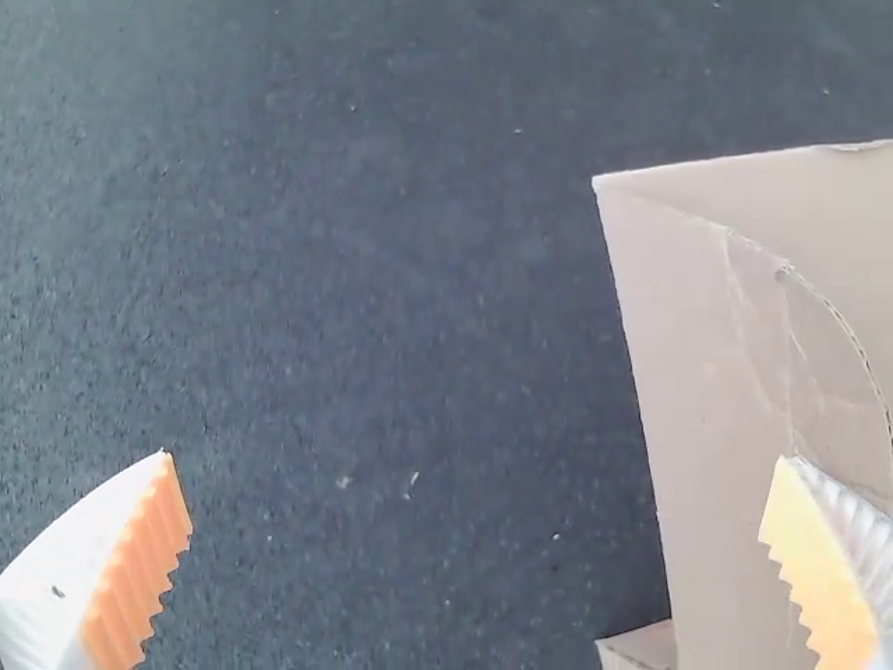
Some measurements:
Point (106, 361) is 0.0cm above the floor.
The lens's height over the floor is 28.1cm.
